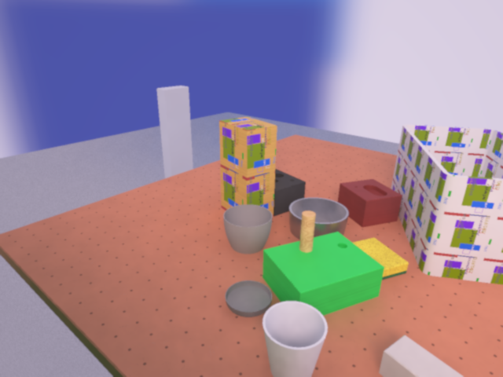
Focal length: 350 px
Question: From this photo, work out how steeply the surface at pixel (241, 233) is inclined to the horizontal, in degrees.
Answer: 85

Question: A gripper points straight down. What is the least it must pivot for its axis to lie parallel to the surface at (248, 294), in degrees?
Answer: 90

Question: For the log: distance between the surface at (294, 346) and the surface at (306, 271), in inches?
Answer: 4.6

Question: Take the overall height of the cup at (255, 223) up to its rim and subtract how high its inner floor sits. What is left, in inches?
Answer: 2.6

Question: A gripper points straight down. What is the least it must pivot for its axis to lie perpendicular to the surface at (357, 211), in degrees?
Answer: 90

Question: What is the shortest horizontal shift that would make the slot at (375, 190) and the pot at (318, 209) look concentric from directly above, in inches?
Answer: 6.5

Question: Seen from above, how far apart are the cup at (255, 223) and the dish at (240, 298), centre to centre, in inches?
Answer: 6.8

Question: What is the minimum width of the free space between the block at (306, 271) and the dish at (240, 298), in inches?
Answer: 0.4

